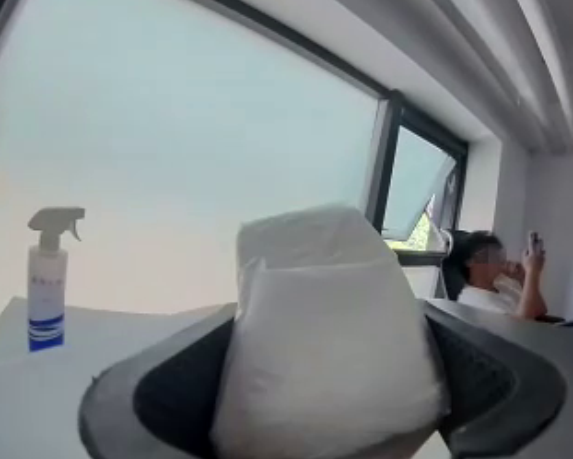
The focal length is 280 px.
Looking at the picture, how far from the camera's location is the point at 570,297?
1.634 m

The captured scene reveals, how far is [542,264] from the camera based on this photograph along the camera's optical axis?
3.011ft

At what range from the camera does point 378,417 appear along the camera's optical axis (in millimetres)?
80

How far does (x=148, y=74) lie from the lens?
0.802 meters

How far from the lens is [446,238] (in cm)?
128.9

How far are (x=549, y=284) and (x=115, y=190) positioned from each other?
2996mm

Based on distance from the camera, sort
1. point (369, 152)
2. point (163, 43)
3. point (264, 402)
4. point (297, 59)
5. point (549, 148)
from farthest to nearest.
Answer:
point (549, 148), point (369, 152), point (297, 59), point (163, 43), point (264, 402)

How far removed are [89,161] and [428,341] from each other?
0.993 metres

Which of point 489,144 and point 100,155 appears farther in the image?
point 489,144

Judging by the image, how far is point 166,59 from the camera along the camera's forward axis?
0.816 metres

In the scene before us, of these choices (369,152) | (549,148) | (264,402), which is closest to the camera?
(264,402)

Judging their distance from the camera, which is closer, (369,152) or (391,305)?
(391,305)

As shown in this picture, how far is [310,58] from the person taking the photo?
1.040 m

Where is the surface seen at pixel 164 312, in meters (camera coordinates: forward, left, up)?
(0.996, 0.437, -0.306)

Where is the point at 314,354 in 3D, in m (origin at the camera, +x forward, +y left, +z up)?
(0.088, -0.008, -0.040)

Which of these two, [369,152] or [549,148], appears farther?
[549,148]

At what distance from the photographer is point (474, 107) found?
1229mm

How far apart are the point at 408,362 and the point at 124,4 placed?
1154 millimetres

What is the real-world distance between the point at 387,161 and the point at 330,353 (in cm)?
134.4

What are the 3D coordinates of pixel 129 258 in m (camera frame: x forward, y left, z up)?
(0.907, 0.523, -0.112)

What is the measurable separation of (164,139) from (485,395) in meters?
1.002

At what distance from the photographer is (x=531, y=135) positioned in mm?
1629

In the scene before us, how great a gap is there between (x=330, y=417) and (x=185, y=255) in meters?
0.990
